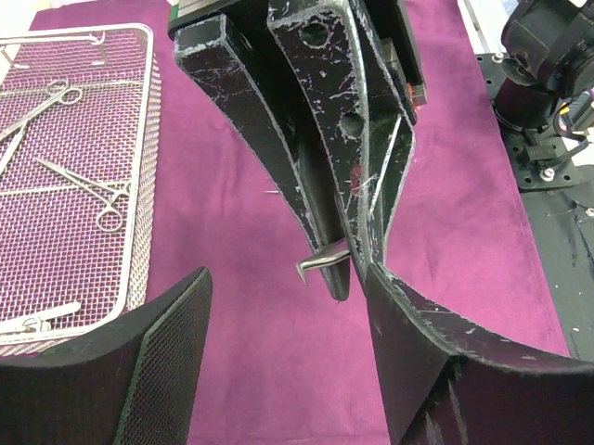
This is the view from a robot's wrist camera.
Order point (109, 156) and point (587, 264) by distance to the camera: which is closest? Answer: point (587, 264)
Order point (583, 275) and point (433, 158) by distance to the camera: which is closest? Answer: point (583, 275)
Order point (73, 324) and point (461, 63) by distance to the camera: which is closest? Answer: point (73, 324)
Compute the depth of point (424, 285) in camera coordinates. Report lengths in m. A rough figure will do. Digits only. Answer: 0.37
What's the as-the-crow-flies distance from point (109, 156) to point (461, 63)? Report lengths in m. A rough figure will do. Digits only. Answer: 0.43
